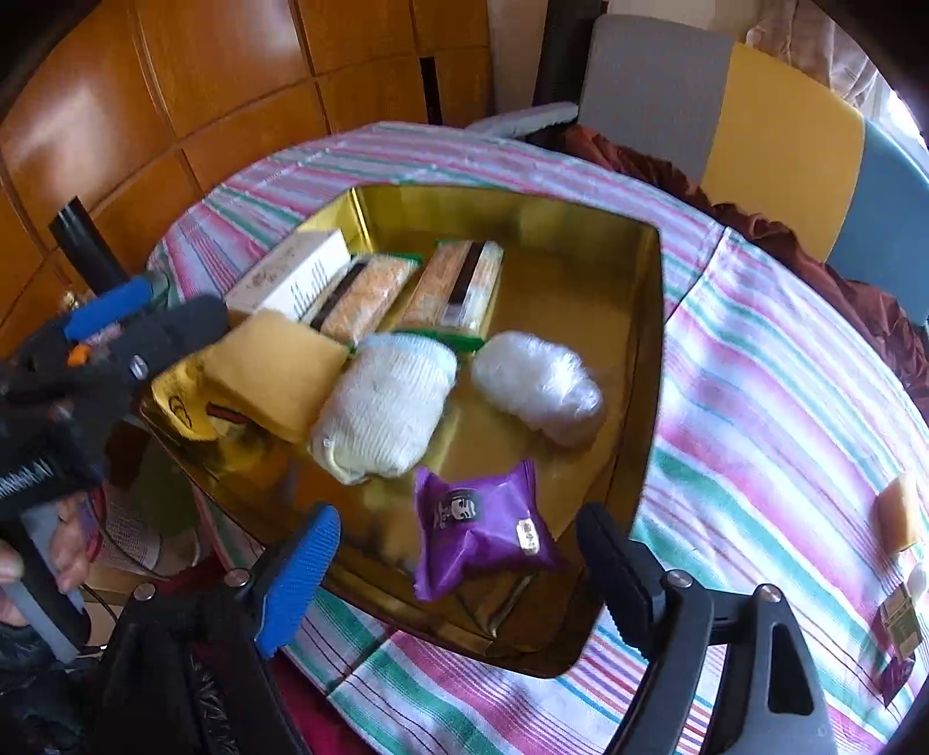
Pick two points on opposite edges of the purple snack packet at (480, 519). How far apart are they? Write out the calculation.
Real size ≈ 5.0 cm
Endpoints: (418, 537), (536, 505)
Apparent size = √((536 - 418)² + (537 - 505)²) = 122 px
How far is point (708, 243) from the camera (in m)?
0.279
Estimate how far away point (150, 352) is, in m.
0.076
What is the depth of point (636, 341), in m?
0.214
